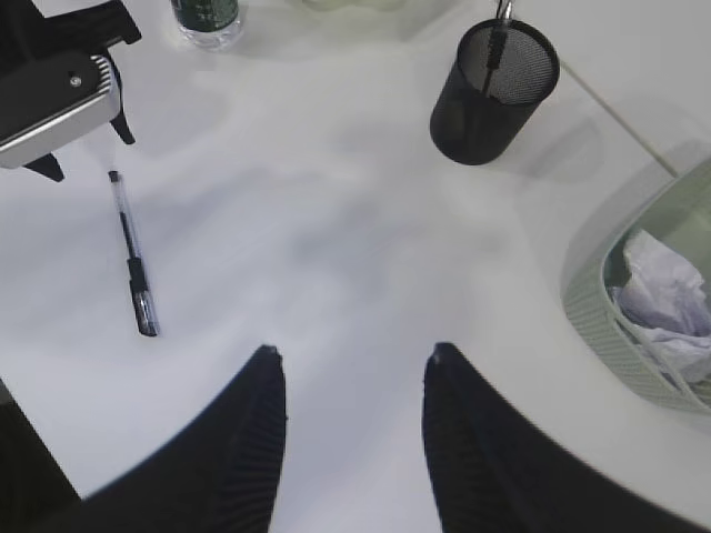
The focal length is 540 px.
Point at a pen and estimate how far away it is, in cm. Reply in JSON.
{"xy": [141, 299], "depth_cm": 44.6}
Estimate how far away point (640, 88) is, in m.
0.564
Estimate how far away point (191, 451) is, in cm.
7.7
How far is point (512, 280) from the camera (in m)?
0.486
